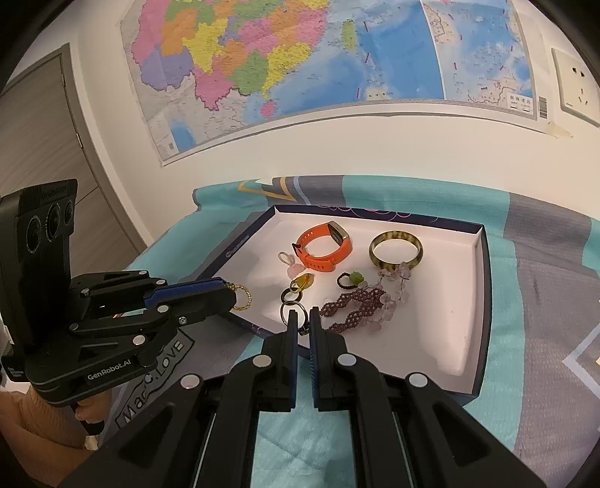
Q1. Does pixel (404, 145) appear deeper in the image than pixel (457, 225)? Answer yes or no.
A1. Yes

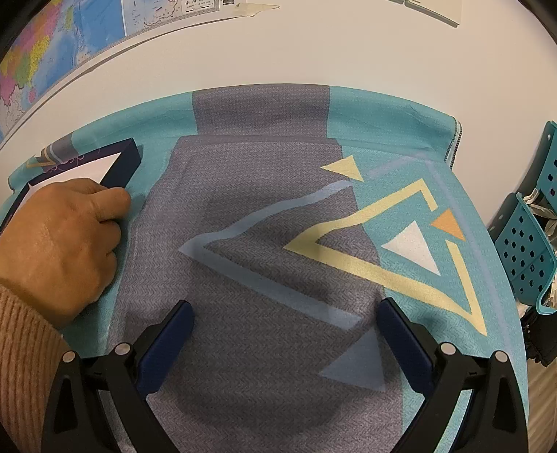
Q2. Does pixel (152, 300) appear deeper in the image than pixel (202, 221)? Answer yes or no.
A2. No

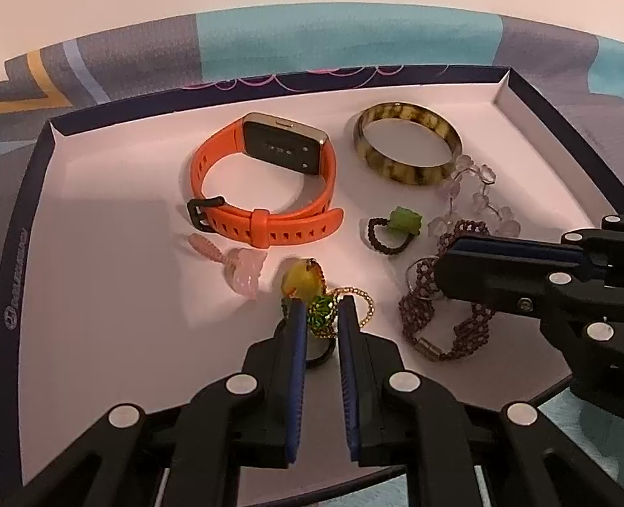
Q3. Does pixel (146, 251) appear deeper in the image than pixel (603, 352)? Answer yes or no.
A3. Yes

